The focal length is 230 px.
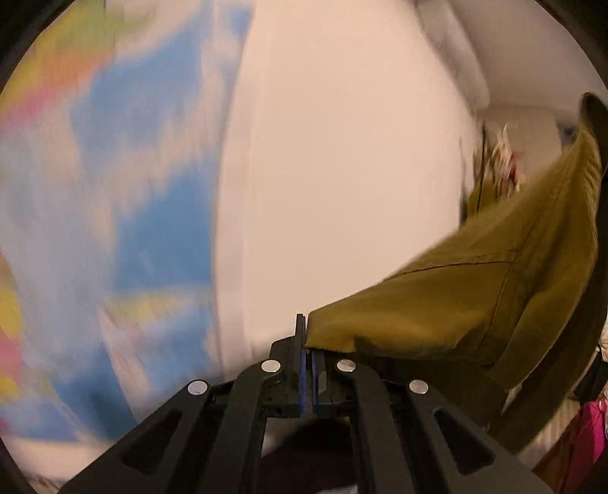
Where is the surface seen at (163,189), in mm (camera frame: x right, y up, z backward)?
(-75, 38, -106)

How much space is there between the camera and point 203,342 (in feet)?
0.48

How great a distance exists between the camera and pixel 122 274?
0.10m

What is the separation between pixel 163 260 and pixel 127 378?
90 millimetres

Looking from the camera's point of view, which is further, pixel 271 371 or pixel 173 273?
pixel 173 273

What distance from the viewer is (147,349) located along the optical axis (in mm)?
118

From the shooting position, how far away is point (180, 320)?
5.13 inches

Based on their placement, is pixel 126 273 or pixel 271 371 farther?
pixel 126 273

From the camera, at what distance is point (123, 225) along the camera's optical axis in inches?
3.72

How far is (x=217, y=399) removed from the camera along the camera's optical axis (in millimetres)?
65

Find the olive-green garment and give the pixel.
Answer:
[456,296]

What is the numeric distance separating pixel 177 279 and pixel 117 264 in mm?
38

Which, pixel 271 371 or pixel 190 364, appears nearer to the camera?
pixel 271 371

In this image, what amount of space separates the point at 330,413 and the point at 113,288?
12.4 centimetres

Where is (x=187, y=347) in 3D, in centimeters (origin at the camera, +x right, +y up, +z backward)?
(-7.8, -6.0, -13.7)

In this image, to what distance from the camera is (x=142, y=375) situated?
0.12 metres

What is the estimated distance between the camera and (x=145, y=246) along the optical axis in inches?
4.21

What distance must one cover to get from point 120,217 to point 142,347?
0.266 feet
